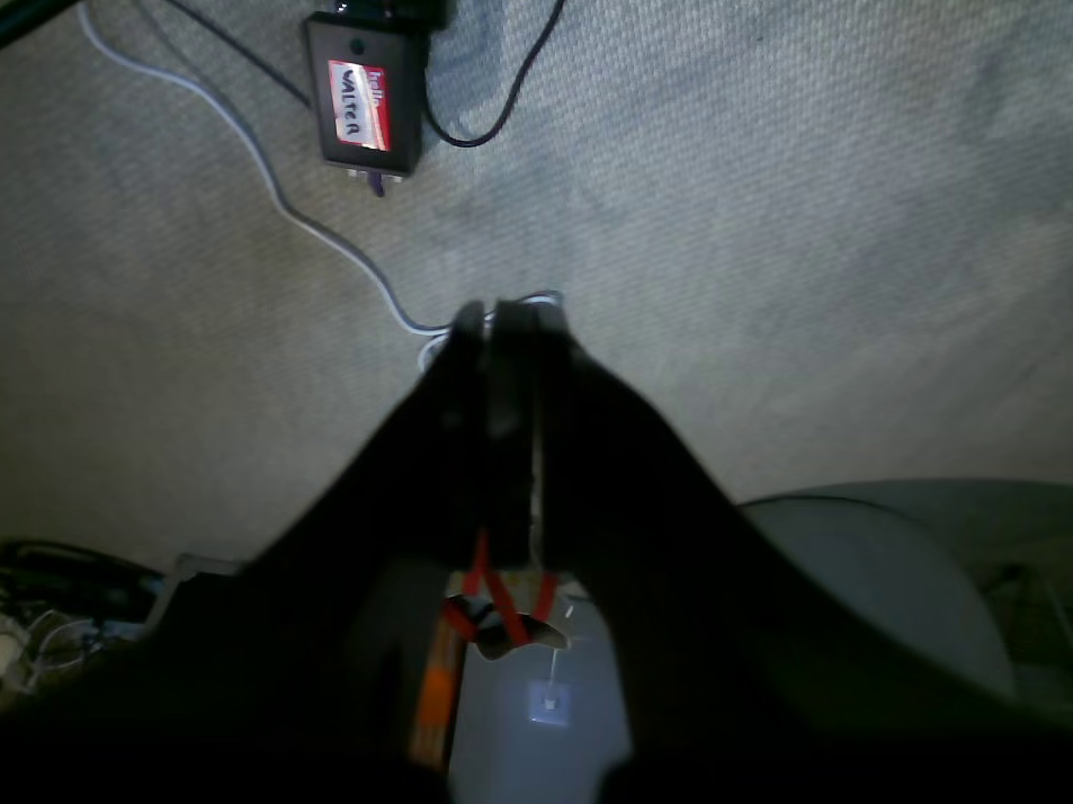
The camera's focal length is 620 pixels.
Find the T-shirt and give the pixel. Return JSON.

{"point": null}

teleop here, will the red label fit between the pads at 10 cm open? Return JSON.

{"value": true}

